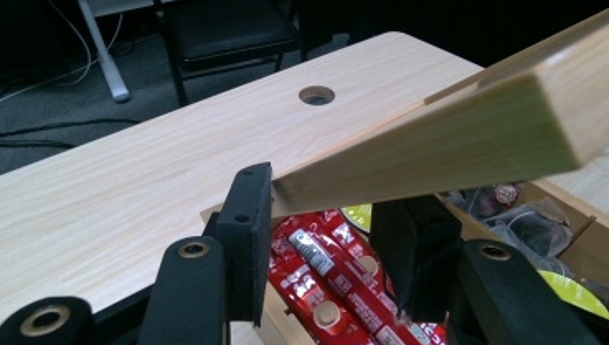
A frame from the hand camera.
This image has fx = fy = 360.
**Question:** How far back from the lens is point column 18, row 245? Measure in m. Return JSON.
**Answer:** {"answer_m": 0.315}

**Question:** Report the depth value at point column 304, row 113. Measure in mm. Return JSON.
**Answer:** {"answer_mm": 464}

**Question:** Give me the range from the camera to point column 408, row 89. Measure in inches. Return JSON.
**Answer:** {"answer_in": 19.9}

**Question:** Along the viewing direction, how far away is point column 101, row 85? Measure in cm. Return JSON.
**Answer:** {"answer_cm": 169.3}

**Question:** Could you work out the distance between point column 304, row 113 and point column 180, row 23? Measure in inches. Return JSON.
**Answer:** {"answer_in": 36.0}

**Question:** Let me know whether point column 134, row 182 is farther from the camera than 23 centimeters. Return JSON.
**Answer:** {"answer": true}

